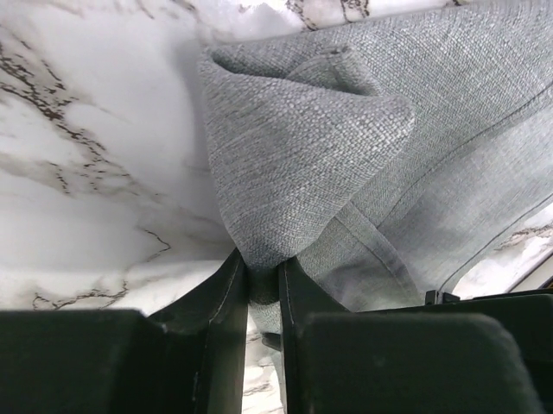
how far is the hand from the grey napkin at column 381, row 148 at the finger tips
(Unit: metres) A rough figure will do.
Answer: ~0.08m
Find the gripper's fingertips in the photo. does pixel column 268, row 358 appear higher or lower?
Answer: lower
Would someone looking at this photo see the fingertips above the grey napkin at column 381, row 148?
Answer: no
